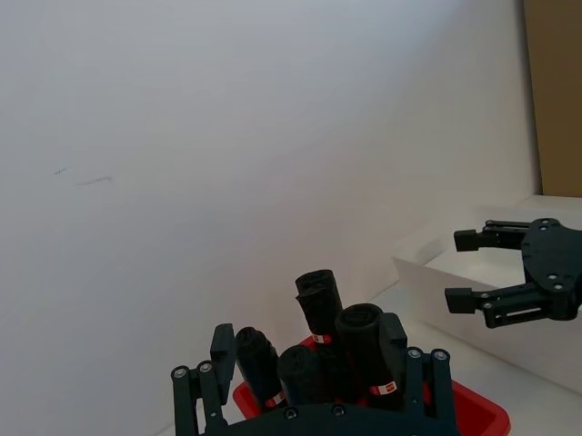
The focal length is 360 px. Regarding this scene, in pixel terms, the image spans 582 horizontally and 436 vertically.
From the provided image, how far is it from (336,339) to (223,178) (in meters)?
0.256

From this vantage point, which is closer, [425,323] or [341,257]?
[425,323]

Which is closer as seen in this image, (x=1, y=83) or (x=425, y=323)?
(x=1, y=83)

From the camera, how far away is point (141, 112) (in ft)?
1.442

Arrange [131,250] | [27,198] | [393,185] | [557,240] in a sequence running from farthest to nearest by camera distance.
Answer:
[393,185]
[131,250]
[27,198]
[557,240]

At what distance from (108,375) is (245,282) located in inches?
8.16

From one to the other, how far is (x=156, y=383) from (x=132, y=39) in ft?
1.446

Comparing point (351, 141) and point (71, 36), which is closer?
point (71, 36)

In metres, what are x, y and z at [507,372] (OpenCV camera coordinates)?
(0.248, 0.185, 0.409)

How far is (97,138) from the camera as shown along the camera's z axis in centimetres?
42.0

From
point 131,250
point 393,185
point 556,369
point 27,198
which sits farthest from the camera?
point 393,185

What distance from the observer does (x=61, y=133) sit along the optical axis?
40.3cm

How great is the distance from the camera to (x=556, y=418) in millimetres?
348

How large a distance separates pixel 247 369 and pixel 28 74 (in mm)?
389

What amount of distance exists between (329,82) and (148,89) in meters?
0.268

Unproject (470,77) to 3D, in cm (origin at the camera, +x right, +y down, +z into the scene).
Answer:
(35.2, -26.8, 70.4)

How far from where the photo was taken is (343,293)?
23.99 inches

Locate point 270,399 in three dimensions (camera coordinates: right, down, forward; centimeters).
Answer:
(-2.2, 18.7, 35.7)

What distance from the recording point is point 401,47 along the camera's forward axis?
24.31 inches

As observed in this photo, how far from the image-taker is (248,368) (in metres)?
0.345

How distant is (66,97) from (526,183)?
91.0 centimetres

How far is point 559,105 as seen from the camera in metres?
0.729

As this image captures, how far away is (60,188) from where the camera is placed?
40.7 cm
